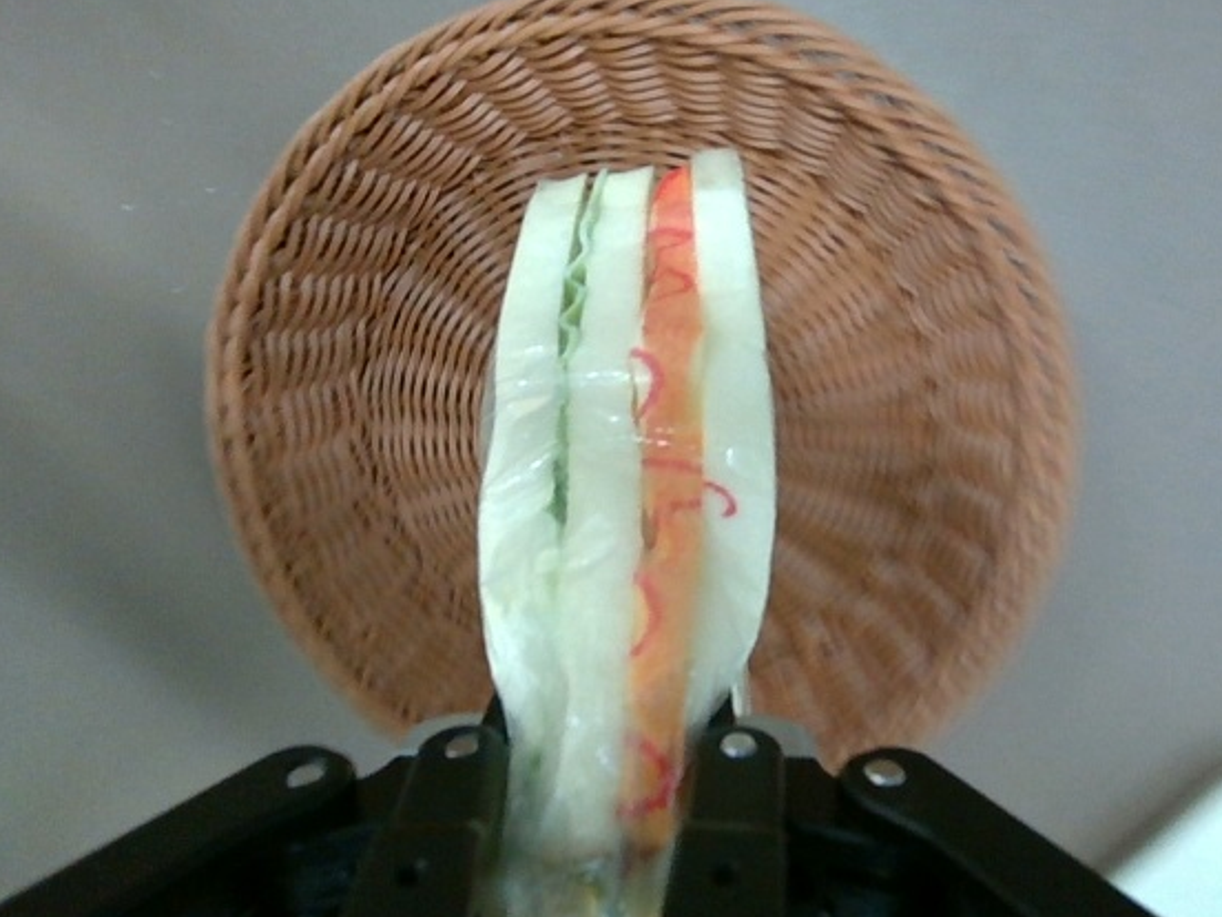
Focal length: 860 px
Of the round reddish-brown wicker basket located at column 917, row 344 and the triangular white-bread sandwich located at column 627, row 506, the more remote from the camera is the round reddish-brown wicker basket.
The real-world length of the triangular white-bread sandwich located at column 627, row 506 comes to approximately 124 millimeters.
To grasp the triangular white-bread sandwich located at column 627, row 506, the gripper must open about 48 millimeters.
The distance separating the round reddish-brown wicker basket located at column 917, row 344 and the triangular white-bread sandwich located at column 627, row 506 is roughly 203 millimeters.
